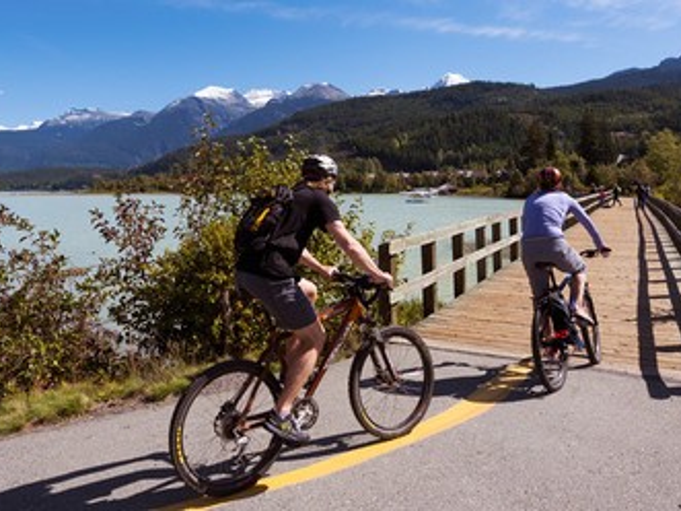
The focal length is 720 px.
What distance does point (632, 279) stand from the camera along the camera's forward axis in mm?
13023

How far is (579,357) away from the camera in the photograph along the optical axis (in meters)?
7.22

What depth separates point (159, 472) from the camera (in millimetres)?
4236

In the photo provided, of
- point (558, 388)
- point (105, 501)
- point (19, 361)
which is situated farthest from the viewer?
point (19, 361)

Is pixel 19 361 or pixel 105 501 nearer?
pixel 105 501

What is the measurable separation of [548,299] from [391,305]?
2.16 m

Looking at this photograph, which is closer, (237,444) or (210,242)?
(237,444)

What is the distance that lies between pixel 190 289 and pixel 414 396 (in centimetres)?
352

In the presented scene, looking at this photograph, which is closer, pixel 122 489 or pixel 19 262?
pixel 122 489

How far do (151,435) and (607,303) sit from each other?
759 centimetres

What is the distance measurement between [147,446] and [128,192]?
4859 millimetres

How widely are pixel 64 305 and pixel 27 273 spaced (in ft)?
1.94

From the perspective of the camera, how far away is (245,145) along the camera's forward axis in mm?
8744

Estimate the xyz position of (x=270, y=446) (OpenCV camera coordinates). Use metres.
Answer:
(-0.41, 1.09, 4.10)

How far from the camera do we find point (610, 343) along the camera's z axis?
7.99 metres

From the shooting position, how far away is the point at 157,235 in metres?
8.44

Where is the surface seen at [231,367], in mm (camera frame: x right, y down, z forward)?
(-600, 611, 3886)

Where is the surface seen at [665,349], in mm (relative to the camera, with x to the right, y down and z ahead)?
(3323, 962, 7638)

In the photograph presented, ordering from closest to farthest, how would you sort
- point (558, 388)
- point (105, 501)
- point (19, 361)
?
1. point (105, 501)
2. point (558, 388)
3. point (19, 361)

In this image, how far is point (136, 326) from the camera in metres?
8.43

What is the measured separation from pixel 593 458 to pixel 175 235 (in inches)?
226

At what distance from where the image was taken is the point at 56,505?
12.3ft

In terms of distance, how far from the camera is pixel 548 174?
21.6 feet
